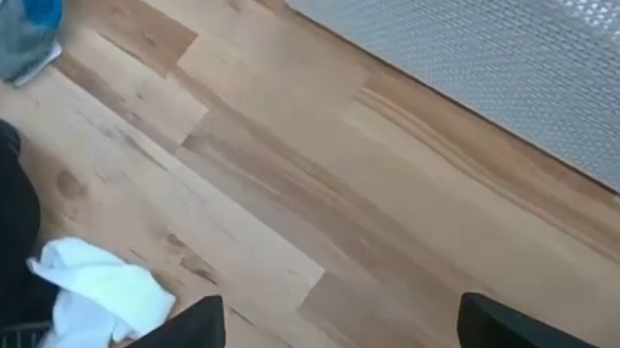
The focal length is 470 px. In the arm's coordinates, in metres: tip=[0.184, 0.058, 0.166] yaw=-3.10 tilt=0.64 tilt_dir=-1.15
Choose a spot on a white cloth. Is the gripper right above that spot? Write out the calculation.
White cloth: at (114, 303)
Where the gripper would land: (404, 328)
Offset right in the picture ≈ -0.184 m
Offset up in the picture ≈ 0.016 m
Picture right, in the arm's axes = (cos(yaw), sin(yaw)) = (cos(-3.10), sin(-3.10)) = (-0.999, -0.042)
Picture up, in the arm's axes = (-sin(yaw), cos(yaw)) = (0.042, -0.999)
Move = offset right × picture right + offset up × picture up = -0.184 × (-0.999, -0.042) + 0.016 × (0.042, -0.999) = (0.184, -0.008) m
Goal = tip + move = (0.184, 0.058) + (0.184, -0.008) = (0.368, 0.050) m
Length of the move = √(0.184² + (-0.008)²) = 0.184 m
Lined up (within 0.02 m)? 0.184 ≥ 0.02, so no
